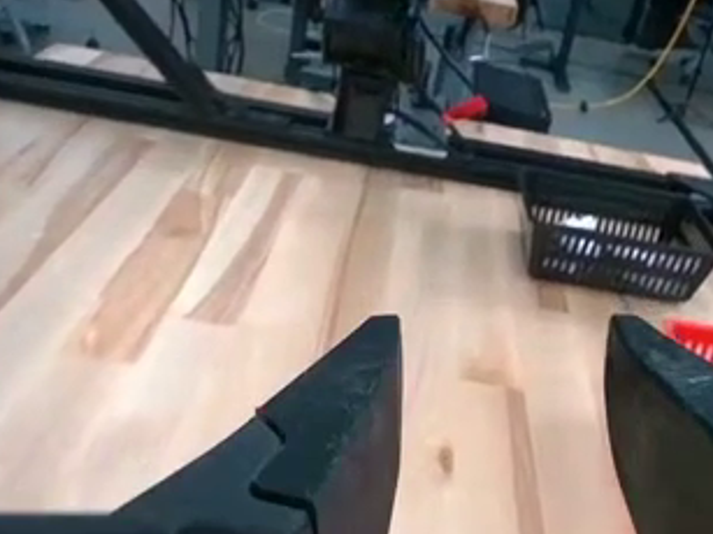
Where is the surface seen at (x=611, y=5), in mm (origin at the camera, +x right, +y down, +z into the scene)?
(1486, -1520, 4205)

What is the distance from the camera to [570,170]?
2.479 ft

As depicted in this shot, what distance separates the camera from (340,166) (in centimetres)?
70.5

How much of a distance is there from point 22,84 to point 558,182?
49.0 centimetres

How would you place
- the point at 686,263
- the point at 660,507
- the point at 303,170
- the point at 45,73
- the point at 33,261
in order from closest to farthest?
the point at 660,507 → the point at 33,261 → the point at 686,263 → the point at 303,170 → the point at 45,73

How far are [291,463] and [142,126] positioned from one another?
69.3cm

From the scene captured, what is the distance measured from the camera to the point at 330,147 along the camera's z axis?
2.337 ft

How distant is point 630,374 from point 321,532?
0.049 meters

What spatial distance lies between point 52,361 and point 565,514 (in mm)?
279

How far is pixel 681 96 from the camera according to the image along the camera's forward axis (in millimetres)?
4099

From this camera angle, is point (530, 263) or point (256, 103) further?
point (256, 103)

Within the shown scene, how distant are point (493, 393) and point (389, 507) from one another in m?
0.365

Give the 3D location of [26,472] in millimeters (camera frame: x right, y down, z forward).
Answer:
(-144, 90, 360)

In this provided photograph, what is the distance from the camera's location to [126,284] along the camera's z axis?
19.60 inches

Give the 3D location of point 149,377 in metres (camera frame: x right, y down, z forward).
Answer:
(-0.108, 0.058, 0.424)

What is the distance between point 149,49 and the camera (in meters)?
0.684

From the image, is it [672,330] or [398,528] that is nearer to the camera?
[398,528]

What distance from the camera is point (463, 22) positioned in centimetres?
162.6

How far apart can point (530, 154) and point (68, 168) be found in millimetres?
426

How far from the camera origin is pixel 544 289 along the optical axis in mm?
563

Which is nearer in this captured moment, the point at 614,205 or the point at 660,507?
the point at 660,507

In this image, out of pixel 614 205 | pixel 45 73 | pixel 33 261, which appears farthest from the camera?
pixel 45 73

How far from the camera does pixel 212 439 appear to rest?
1.281ft
